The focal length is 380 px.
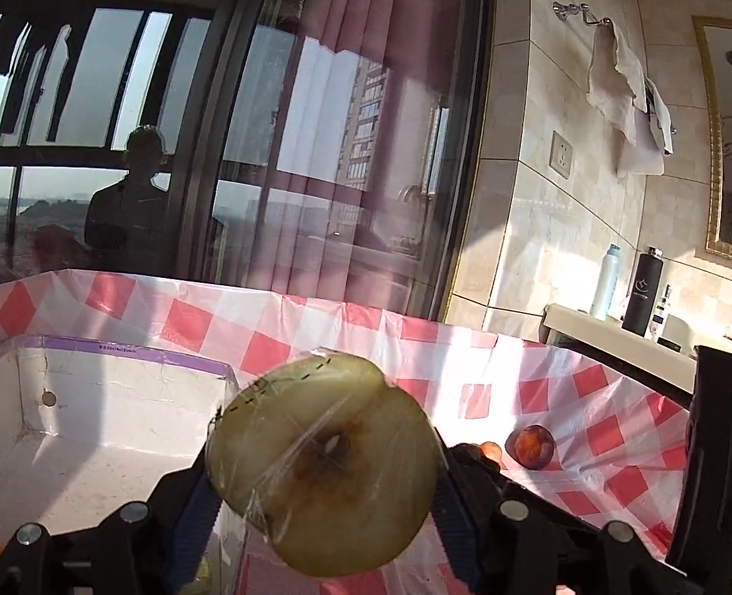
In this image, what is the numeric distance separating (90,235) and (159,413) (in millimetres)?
361

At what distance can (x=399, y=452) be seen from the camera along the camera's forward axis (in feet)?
0.308

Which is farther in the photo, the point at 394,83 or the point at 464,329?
the point at 394,83

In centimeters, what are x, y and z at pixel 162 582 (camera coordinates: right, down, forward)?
(-3.9, 5.5, 5.1)

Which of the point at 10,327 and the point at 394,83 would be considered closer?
the point at 10,327

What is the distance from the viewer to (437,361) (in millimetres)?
551

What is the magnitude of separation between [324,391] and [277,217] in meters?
0.658

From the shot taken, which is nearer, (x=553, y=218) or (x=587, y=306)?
(x=553, y=218)

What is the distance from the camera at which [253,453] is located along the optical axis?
0.283 feet

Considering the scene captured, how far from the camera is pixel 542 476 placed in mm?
474

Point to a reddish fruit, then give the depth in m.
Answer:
(531, 447), 0.485 m

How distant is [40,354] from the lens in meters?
0.277

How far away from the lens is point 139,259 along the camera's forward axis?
1.705 feet

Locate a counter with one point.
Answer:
[639,342]

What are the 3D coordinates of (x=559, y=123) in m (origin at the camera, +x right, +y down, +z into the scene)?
(0.443, -0.403, 0.732)

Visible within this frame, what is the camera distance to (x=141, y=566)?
51 millimetres

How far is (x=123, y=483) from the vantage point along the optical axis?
0.276 m

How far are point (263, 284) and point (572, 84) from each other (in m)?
0.872

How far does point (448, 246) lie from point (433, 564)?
0.623 m
